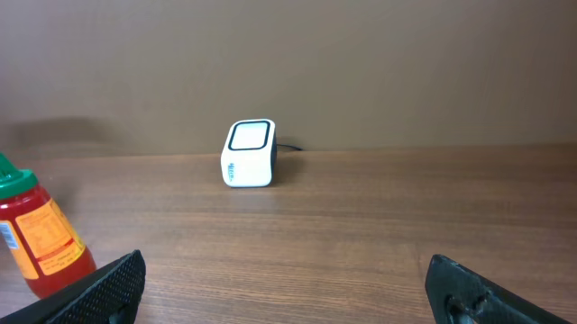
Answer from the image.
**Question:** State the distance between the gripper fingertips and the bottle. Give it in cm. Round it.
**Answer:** 32 cm

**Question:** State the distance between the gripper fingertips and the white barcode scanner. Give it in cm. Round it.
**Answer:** 42 cm

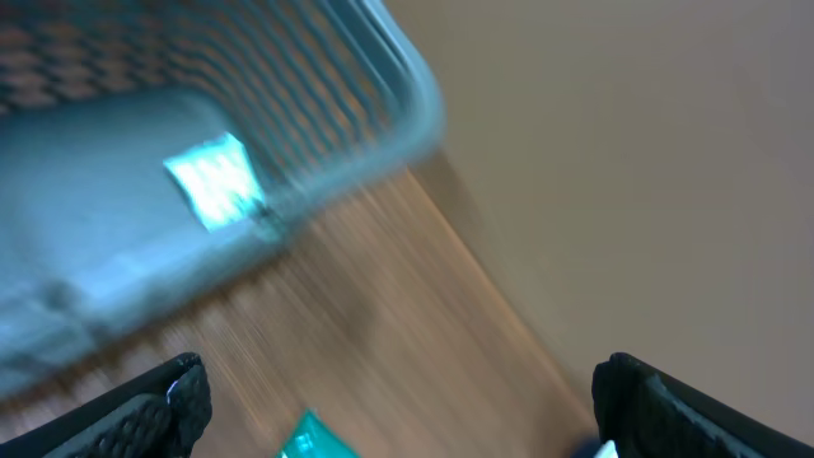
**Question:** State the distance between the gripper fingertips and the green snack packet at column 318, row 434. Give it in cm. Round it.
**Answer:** 38 cm

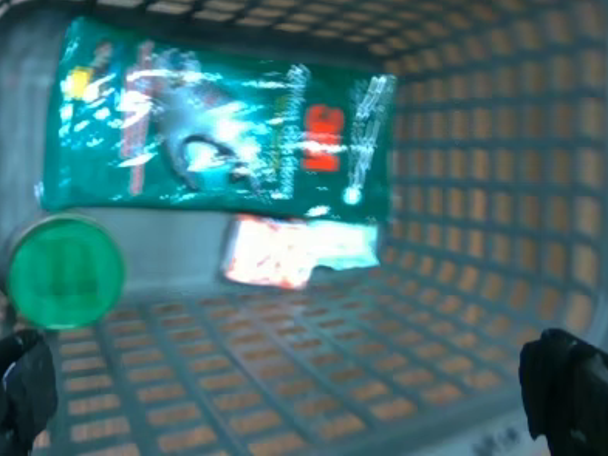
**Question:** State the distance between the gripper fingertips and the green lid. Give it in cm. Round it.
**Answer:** 25 cm

